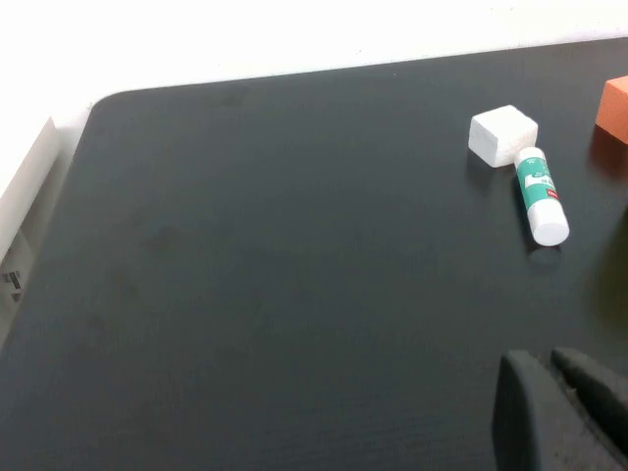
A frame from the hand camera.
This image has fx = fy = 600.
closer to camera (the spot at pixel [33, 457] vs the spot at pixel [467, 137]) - The spot at pixel [33, 457]
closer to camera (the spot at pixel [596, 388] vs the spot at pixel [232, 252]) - The spot at pixel [596, 388]
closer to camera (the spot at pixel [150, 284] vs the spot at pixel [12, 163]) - The spot at pixel [150, 284]
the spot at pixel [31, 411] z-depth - 294 millimetres
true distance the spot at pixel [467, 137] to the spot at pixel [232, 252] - 219 millimetres
